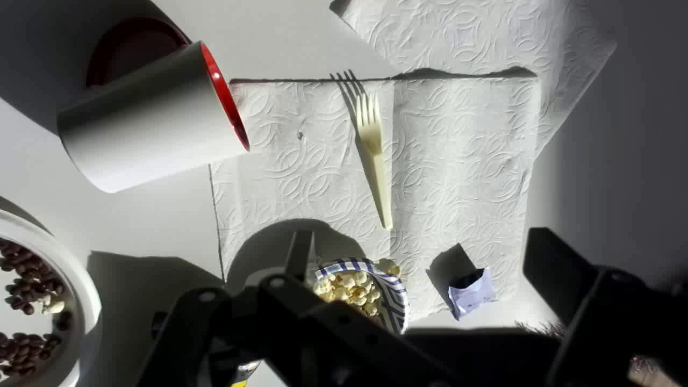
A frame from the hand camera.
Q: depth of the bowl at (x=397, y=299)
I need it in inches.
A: 17.2in
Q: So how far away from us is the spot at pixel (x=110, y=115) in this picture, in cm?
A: 26.9cm
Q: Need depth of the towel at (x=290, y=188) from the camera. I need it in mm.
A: 397mm
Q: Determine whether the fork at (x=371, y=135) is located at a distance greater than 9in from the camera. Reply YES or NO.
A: YES
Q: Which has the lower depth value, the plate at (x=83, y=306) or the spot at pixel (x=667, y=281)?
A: the plate at (x=83, y=306)
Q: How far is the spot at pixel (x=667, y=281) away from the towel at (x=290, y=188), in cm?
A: 59.9cm
